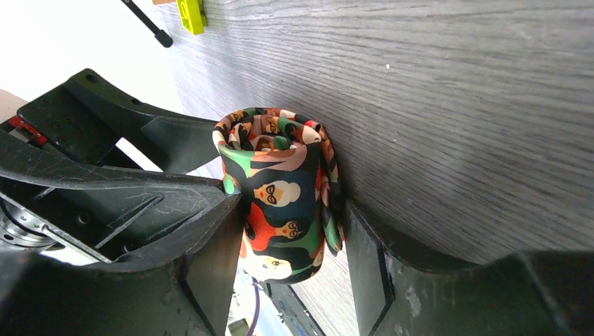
The surface at (x=337, y=287) is at a depth of 0.210 metres.
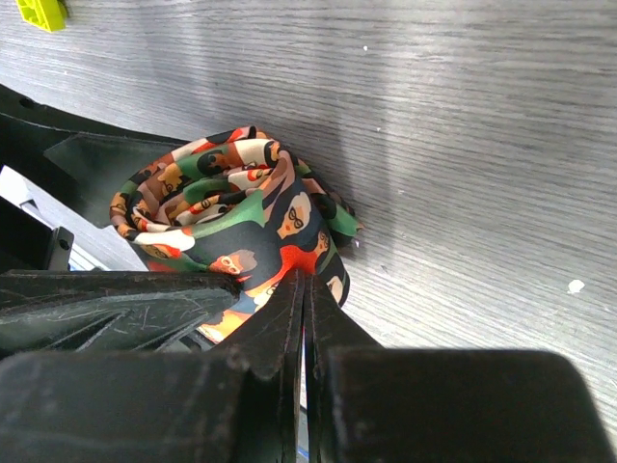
The surface at (x=590, y=349) is at a depth of 0.131 metres.
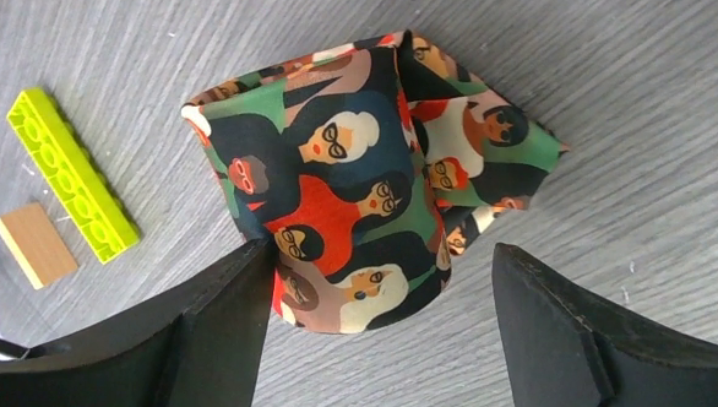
The surface at (x=523, y=299) is at a depth of 0.113 metres.
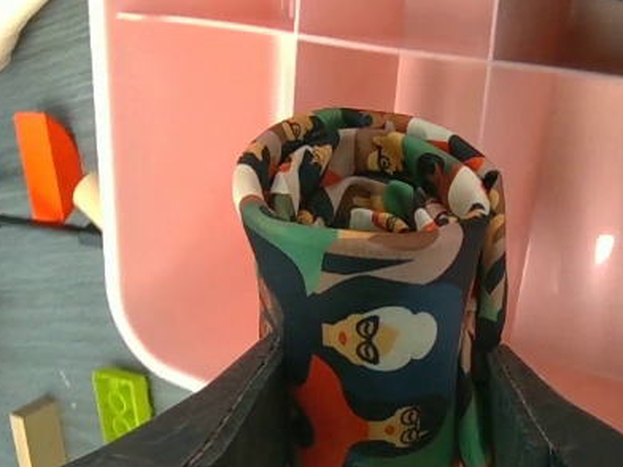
The surface at (x=78, y=169) is at a depth of 0.374 metres.
